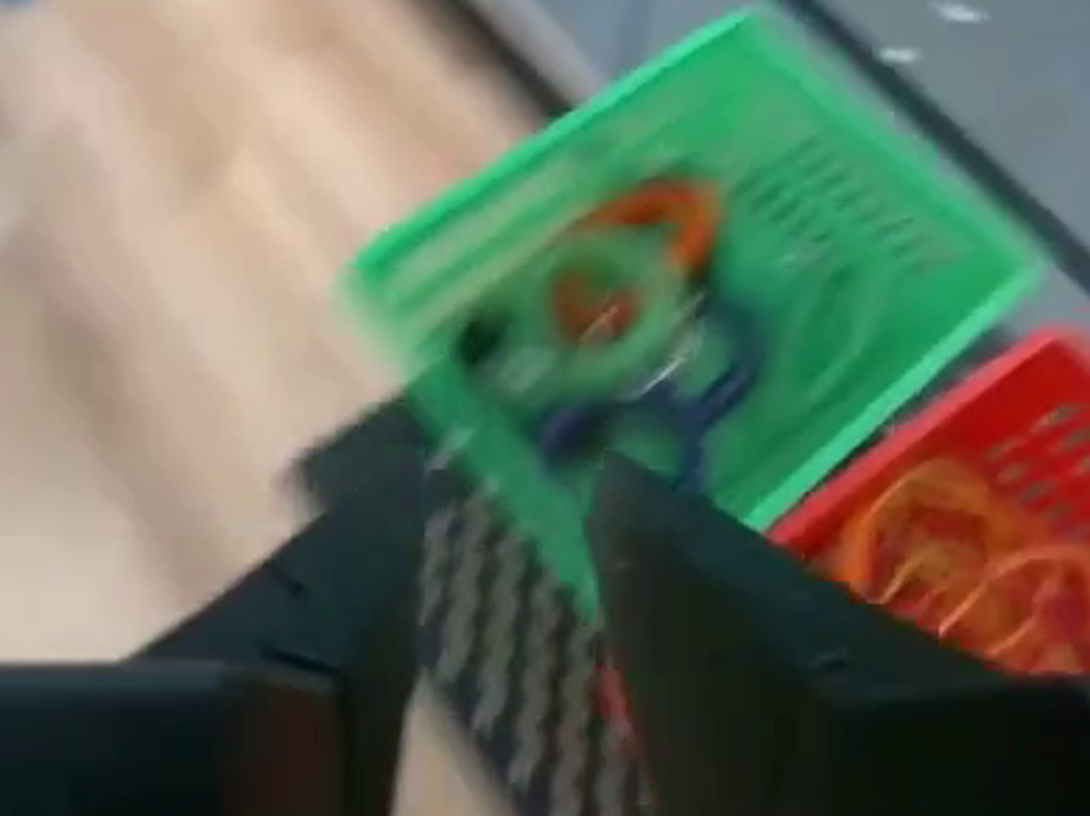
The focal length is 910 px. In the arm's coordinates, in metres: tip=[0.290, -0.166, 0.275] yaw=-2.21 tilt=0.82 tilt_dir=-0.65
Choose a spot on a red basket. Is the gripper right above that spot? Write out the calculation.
Red basket: pixel (1046, 420)
Where the gripper would land: (472, 647)
Offset right in the picture ~ 0.153 m
Offset up in the picture ~ 0.054 m
Picture right, in the arm's axes = (cos(yaw), sin(yaw)) = (cos(-2.21), sin(-2.21)) = (-0.597, -0.803)
Picture up, in the arm's axes = (-sin(yaw), cos(yaw)) = (0.803, -0.597)
Move = offset right * picture right + offset up * picture up = 0.153 * (-0.597, -0.803) + 0.054 * (0.803, -0.597) = (-0.048, -0.155) m
Goal = tip + move = (0.290, -0.166) + (-0.048, -0.155) = (0.242, -0.321) m
Length of the move = sqrt((-0.048)**2 + (-0.155)**2) = 0.162 m
Lined up (within 0.02 m)? 0.162 >= 0.02, so no
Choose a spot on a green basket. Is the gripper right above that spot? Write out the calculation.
Green basket: pixel (878, 266)
Where the gripper would land: (472, 647)
Offset right in the picture ~ 0.122 m
Offset up in the picture ~ 0.106 m
Picture right, in the arm's axes = (cos(yaw), sin(yaw)) = (cos(-2.21), sin(-2.21)) = (-0.597, -0.803)
Picture up, in the arm's axes = (-sin(yaw), cos(yaw)) = (0.803, -0.597)
Move = offset right * picture right + offset up * picture up = 0.122 * (-0.597, -0.803) + 0.106 * (0.803, -0.597) = (0.012, -0.161) m
Goal = tip + move = (0.290, -0.166) + (0.012, -0.161) = (0.302, -0.327) m
Length of the move = sqrt(0.012**2 + (-0.161)**2) = 0.161 m
Lined up (within 0.02 m)? 0.161 >= 0.02, so no
